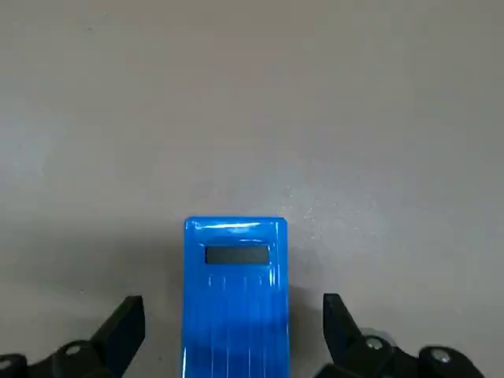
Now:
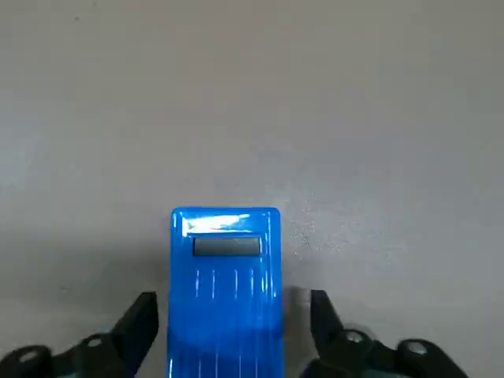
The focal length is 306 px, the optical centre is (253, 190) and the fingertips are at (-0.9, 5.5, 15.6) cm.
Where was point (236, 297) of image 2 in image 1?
[245, 301]
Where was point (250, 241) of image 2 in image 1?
[259, 250]
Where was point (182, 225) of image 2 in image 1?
[194, 234]
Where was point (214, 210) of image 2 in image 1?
[225, 219]
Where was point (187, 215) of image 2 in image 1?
[199, 224]
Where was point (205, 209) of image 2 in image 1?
[216, 218]
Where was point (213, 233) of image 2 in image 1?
[223, 242]
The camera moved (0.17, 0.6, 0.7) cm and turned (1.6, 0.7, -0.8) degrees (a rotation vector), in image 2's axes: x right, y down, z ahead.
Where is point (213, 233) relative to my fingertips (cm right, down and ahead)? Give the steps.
In image 1: (223, 242)
Lens distortion: small, but the shift is too small to rely on once the turn is undone
Estimated depth ≈ 13.6 cm
Right of the camera = (x - centre x) * depth / focal length = (213 - 253) * 13.6 / 306 = -1.8 cm
Down from the camera = (y - centre y) * depth / focal length = (233 - 190) * 13.6 / 306 = 1.9 cm
From the fingertips = (right, down, depth) - fingertips = (-1.8, 1.9, 13.6) - (-0.9, 5.5, 15.6) = (-0.9, -3.6, -2.0) cm
Between the fingers? no
